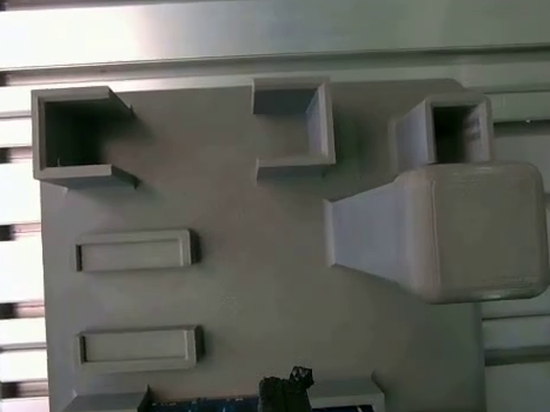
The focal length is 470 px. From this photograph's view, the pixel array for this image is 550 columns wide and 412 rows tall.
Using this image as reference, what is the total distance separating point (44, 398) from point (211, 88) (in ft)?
0.581

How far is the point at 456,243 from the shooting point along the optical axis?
0.096 m

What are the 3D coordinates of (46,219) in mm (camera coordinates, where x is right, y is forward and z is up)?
(-114, 226, -7)

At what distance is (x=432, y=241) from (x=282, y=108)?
0.471 feet

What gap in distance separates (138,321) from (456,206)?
17.5 centimetres

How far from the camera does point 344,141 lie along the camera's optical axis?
23.8 centimetres

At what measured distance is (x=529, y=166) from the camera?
0.099 m

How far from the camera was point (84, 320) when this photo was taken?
0.735ft

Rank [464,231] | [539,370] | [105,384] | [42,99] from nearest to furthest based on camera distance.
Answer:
[464,231] < [42,99] < [105,384] < [539,370]

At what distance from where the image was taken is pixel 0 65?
0.771 feet

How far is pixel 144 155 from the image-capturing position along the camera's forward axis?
0.758 ft

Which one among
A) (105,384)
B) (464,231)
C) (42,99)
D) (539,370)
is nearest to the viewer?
(464,231)

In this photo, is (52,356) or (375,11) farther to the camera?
(375,11)

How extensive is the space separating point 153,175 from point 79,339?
0.280 ft

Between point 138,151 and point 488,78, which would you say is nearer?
point 138,151

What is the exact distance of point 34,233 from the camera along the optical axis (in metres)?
0.233

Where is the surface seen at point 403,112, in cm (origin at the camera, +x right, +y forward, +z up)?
(6.5, 24.1, 4.7)

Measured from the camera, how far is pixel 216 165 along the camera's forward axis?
233 mm

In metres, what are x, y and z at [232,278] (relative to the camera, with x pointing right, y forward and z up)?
(-0.021, 0.230, -0.036)

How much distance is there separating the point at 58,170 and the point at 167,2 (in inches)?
4.33

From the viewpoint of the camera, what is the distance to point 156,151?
0.759 ft

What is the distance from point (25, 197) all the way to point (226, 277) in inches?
4.36

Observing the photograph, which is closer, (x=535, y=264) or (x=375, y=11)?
(x=535, y=264)
